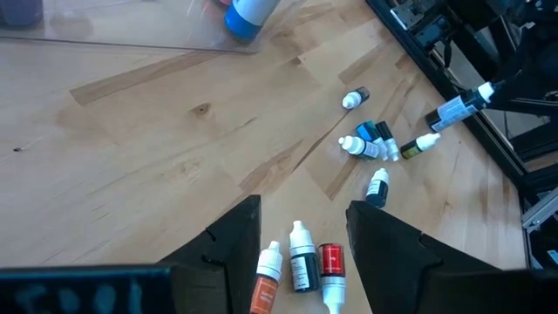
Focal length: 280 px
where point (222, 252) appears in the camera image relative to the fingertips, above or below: Below.
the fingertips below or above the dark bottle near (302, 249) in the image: Above.
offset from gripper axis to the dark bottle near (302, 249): Right: 1 cm and down: 8 cm.
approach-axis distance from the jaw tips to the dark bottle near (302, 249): 8 cm.
